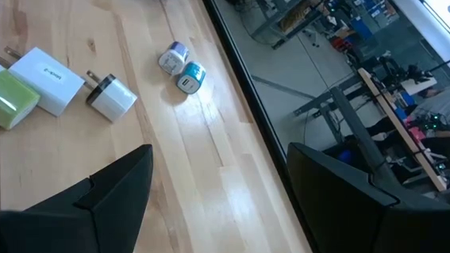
I want a half-size crop that excludes the white plug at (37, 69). Which half do I discard, left or right? -> left
Of the gripper's left or right sides in the wrist camera view, which one has the white charger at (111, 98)? -> left
Swiping on a touchscreen showing this image from the white charger straight over to the white plug, would the swipe go right or left? -> left
